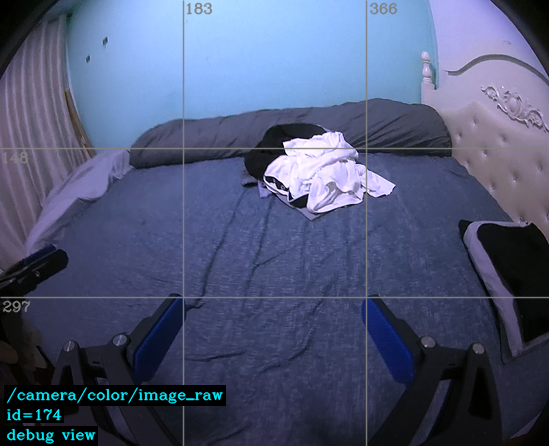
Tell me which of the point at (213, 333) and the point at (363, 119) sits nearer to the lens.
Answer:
The point at (213, 333)
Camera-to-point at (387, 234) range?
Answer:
About 47.7 cm
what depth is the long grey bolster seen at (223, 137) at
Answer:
About 92.5 cm
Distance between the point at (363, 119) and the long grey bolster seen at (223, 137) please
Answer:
About 65.9 cm
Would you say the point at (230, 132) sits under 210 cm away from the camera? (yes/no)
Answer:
Yes
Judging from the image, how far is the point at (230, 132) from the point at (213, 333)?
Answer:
About 90.2 cm
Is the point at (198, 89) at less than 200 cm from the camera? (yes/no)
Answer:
Yes
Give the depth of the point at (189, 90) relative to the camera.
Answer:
About 102.9 cm
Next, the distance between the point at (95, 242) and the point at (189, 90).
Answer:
About 104.7 cm
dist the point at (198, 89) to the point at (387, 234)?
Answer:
About 130.6 cm
